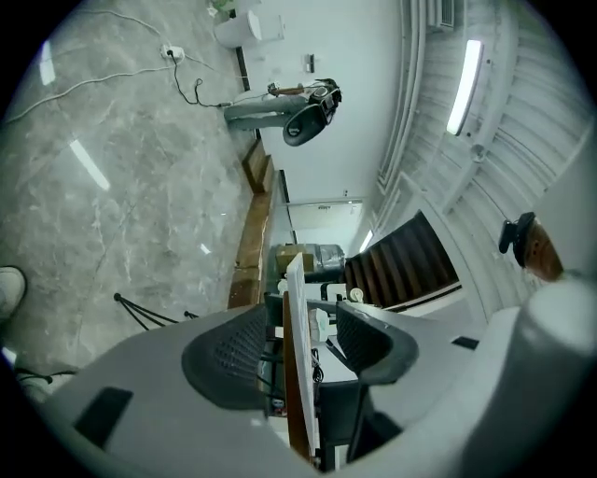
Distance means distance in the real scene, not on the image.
<question>What's the spatial distance between the point at [391, 139] and the point at [251, 176]?</question>
<answer>2.61 metres</answer>
<question>Distance from camera to the point at [326, 142] minus distance to the point at [251, 176]: what is it?</question>
<answer>0.53 metres</answer>
<question>dist the point at [319, 236] to the point at [326, 142]?</question>
<answer>2.89 metres</answer>
<question>I'm trying to tell which is farther from the camera, the point at [319, 236] or the point at [391, 139].</question>
<answer>the point at [319, 236]</answer>
